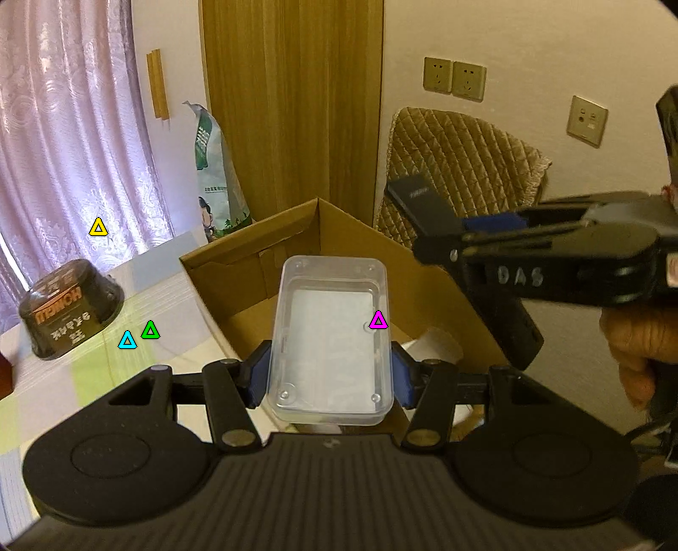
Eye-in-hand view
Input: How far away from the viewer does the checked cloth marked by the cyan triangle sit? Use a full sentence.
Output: From where the picture was taken, the checked cloth marked by the cyan triangle is about 39.7 cm away.
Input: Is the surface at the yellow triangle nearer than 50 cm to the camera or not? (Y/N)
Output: N
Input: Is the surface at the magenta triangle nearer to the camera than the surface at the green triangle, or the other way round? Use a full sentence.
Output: In this photo, of the surface at the green triangle and the surface at the magenta triangle, the one closer to the camera is the surface at the magenta triangle.
